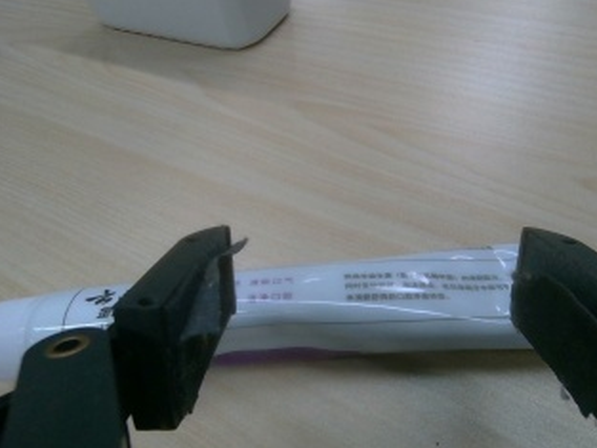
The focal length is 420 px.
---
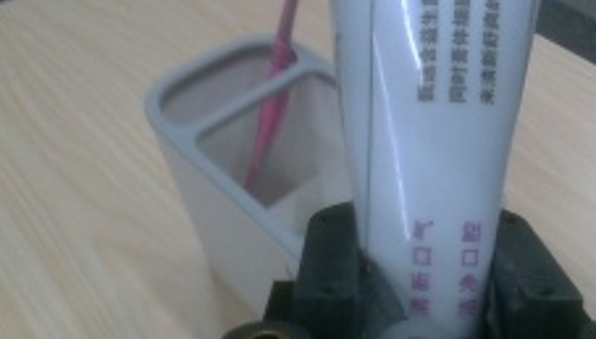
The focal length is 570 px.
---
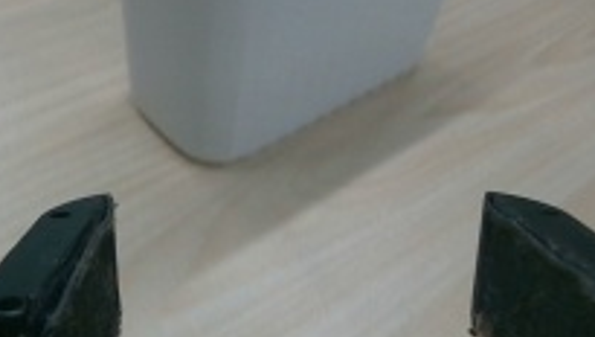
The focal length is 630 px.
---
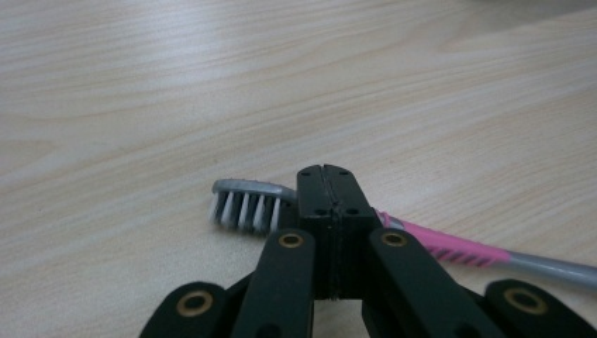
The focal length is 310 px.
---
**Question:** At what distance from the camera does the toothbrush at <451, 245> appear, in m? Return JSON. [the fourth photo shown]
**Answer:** {"value_m": 0.092}

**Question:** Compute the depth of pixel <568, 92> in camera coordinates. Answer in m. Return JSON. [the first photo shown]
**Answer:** {"value_m": 0.204}

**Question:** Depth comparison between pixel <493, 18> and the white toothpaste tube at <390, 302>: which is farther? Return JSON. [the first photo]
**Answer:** {"value": "pixel <493, 18>"}

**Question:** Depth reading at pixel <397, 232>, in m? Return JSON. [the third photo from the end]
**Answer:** {"value_m": 0.080}

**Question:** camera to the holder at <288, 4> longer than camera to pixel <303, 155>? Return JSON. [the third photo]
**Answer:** {"value": false}

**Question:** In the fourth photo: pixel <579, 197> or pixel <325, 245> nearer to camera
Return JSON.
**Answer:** {"value": "pixel <325, 245>"}

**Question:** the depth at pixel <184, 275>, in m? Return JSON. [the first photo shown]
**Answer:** {"value_m": 0.074}

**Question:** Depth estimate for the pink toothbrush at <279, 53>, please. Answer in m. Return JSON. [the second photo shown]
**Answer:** {"value_m": 0.267}

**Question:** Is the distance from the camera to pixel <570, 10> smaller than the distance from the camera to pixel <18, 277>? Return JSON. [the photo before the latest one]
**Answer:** {"value": false}

